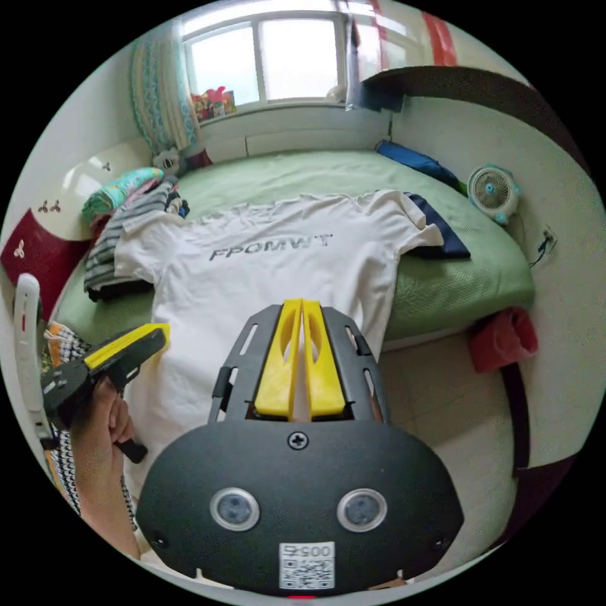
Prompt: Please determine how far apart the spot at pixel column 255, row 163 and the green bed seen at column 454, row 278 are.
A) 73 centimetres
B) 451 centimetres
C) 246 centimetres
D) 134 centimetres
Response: D) 134 centimetres

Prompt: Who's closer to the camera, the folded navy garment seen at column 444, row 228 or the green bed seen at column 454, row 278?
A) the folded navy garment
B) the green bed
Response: B) the green bed

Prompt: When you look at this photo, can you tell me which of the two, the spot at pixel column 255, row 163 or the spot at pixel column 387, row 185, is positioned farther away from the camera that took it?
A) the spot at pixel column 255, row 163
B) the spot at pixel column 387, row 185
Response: A) the spot at pixel column 255, row 163

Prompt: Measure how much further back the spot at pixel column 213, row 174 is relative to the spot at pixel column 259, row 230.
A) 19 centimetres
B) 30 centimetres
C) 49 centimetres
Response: C) 49 centimetres

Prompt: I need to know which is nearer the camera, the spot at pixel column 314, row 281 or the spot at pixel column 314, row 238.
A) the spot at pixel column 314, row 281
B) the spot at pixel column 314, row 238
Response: A) the spot at pixel column 314, row 281

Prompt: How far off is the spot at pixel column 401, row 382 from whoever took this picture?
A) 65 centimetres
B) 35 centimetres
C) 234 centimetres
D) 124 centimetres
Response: A) 65 centimetres

